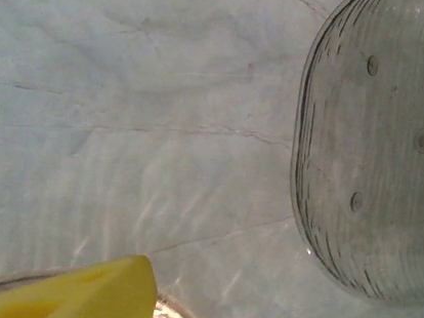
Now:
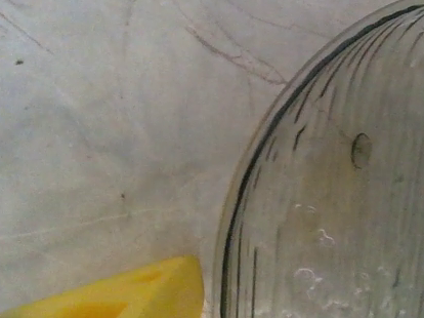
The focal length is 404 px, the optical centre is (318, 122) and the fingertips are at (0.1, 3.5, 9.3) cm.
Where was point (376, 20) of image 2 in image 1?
out of view
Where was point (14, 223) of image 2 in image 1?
[200, 67]
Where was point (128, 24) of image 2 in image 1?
out of view
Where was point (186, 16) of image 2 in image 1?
out of view
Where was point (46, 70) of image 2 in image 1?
out of view
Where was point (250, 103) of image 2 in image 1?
[315, 28]
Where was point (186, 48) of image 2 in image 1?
out of view
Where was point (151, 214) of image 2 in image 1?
[261, 78]
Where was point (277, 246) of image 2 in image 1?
[324, 112]
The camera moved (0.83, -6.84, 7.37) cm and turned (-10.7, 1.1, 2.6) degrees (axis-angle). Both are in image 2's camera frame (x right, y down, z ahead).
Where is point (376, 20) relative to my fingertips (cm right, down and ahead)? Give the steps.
In image 1: out of view, so can't triangulate
Depth by eye ≈ 10.0 cm
Right of the camera = (x - centre x) · depth / focal length = (376 - 318) · 10.0 / 404 = 1.4 cm
Down from the camera = (y - centre y) · depth / focal length = (20 - 122) · 10.0 / 404 = -2.5 cm
From the fingertips = (right, down, depth) - fingertips = (1.4, -2.5, 10.0) - (0.1, 3.5, 9.3) = (1.3, -6.0, 0.7) cm
Between the fingers? no
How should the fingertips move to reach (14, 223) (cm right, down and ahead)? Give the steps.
In image 1: (200, 67)
Lens distortion: small
Without the rotation = (200, 67) rotated by (10.7, -1.1, -2.6) degrees = (182, -7)
Parallax in y = -7 - 223 = -230 px
Pixels from centre = -7 - 122 = -129 px
Depth = (focal length · move down - pixels from centre · move ahead) / parallax = (404 · (-6.84) - (-129) · 7.37) / (-230) = (-2763.36 - (-950.73)) / (-230) = -1812.63 / (-230) = 7.9 cm
Right of the camera = (x - centre x) · depth / focal length = (14 - 318) · 7.9 / 404 = -5.9 cm
Down from the camera = (y - centre y) · depth / focal length = (223 - 122) · 7.9 / 404 = 2.0 cm
From the fingertips = (right, down, depth) - fingertips = (-5.9, 2.0, 7.9) - (0.1, 3.5, 9.3) = (-6.0, -1.5, -1.4) cm
Between the fingers? no
